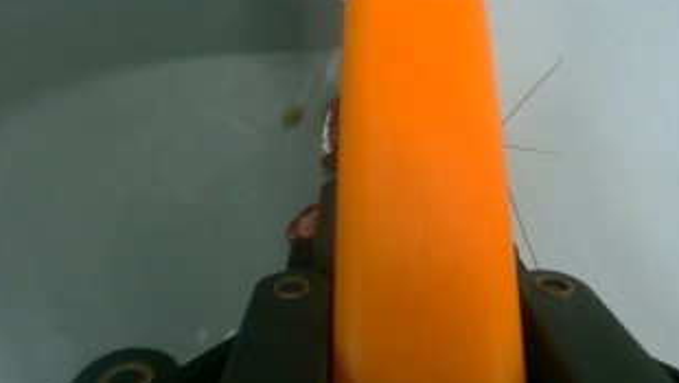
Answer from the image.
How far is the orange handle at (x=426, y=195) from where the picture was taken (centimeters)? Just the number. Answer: 7.1
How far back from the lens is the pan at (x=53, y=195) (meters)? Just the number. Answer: 0.149
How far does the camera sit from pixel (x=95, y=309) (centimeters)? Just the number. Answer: 13.5
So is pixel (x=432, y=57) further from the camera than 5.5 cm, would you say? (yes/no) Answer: yes
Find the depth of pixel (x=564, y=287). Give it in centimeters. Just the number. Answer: 7.8
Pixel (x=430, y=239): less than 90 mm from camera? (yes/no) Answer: yes
